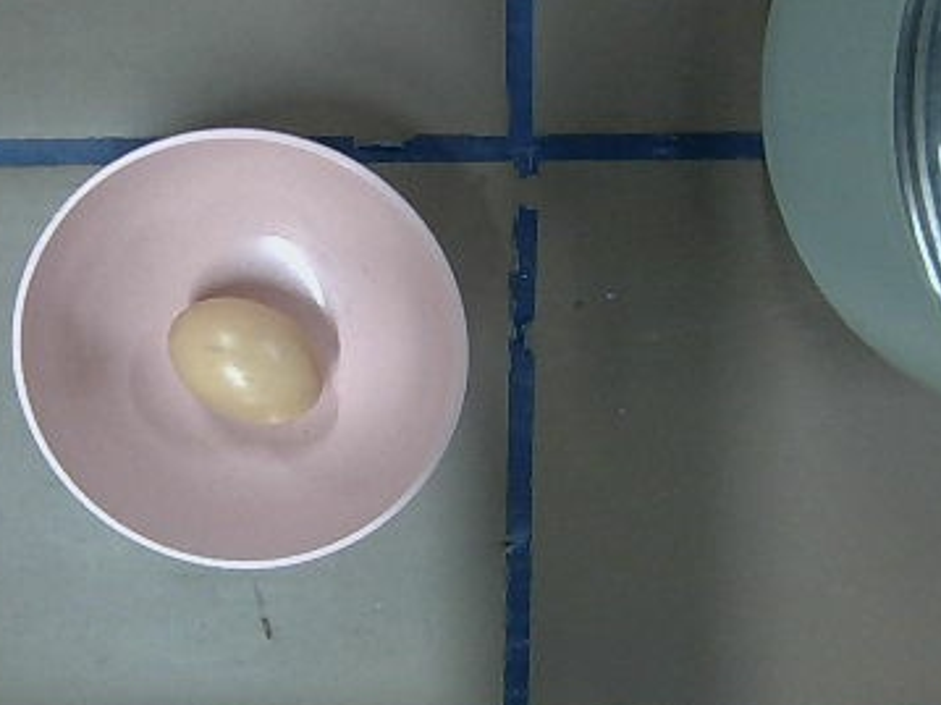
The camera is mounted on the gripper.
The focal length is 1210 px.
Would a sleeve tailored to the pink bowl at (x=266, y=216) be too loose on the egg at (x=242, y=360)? yes
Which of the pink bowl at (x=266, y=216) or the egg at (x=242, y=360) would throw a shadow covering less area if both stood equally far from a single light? the egg
